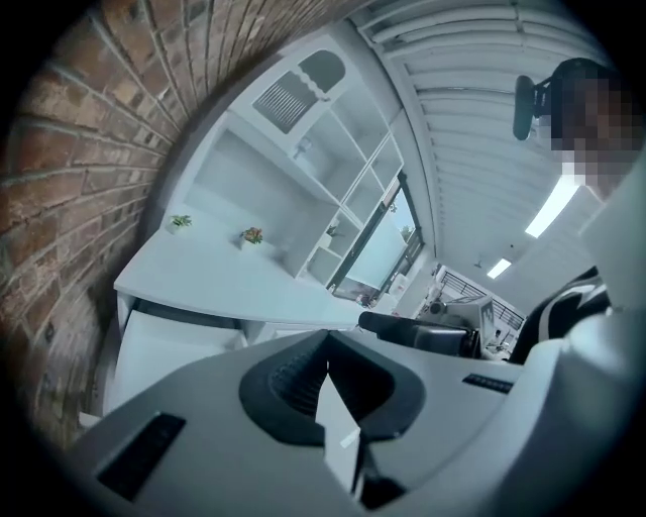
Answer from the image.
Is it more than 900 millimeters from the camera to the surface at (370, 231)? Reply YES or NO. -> YES
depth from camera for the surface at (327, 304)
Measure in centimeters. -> 84.2
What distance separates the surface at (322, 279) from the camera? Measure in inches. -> 44.2
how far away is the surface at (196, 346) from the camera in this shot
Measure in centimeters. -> 36.0
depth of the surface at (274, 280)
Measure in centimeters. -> 72.3
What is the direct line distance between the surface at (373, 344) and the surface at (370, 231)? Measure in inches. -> 87.6
